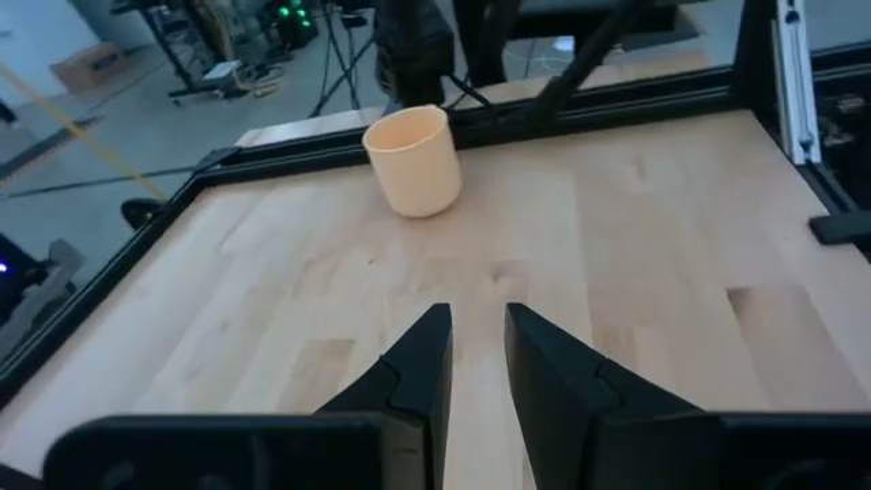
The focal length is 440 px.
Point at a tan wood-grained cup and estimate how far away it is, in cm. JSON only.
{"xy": [428, 154], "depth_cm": 41.9}
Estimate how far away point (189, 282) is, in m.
0.494
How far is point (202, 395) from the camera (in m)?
0.366
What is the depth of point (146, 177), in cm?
307.6
